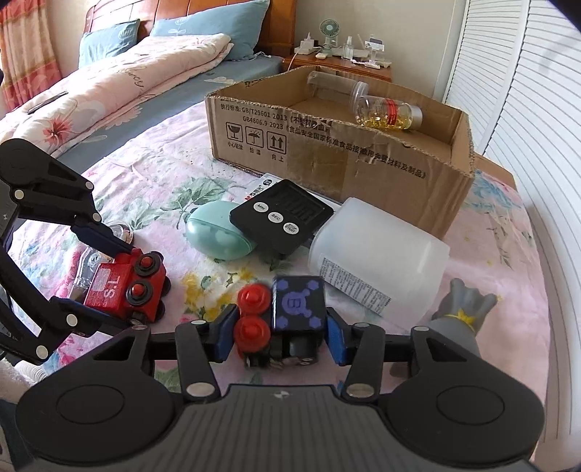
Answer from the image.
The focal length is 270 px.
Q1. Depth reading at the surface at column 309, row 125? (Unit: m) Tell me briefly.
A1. 0.199 m from the camera.

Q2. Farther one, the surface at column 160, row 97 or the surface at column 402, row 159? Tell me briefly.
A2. I'd go with the surface at column 160, row 97.

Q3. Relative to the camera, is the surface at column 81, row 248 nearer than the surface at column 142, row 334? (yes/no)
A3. no

